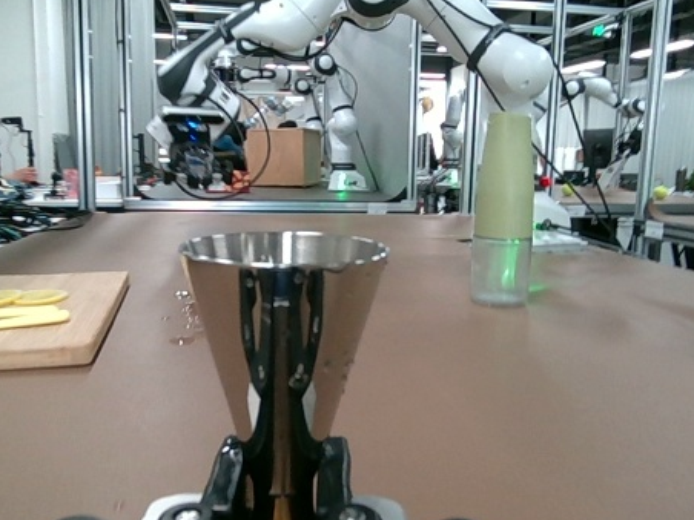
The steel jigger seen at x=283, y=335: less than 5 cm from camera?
Nope
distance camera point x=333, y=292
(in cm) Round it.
I'd estimate 12 cm.
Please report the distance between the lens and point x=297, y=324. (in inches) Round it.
5 in from the camera.
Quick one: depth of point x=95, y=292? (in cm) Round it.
The depth is 67 cm.
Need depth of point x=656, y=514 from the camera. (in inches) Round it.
It's roughly 12 in from the lens.
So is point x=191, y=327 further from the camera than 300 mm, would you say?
Yep
